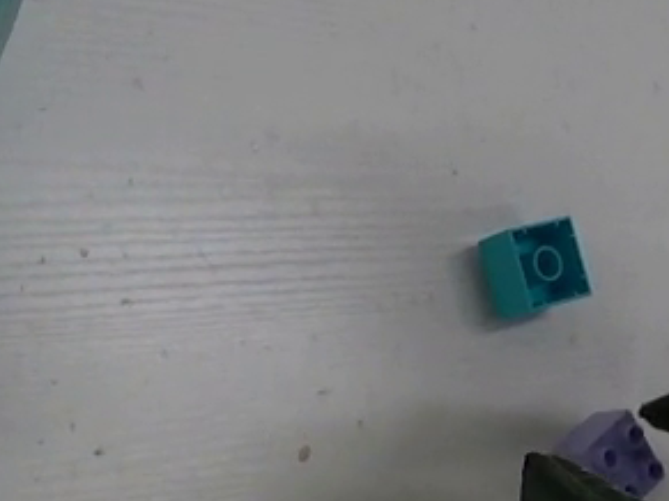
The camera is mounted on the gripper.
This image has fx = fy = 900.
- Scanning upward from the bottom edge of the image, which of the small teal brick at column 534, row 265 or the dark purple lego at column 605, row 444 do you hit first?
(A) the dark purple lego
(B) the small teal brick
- (A)
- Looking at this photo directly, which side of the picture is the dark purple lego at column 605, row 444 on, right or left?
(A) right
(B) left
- (A)
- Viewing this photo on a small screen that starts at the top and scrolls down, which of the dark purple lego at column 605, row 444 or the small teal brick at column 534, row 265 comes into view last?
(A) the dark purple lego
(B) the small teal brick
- (A)
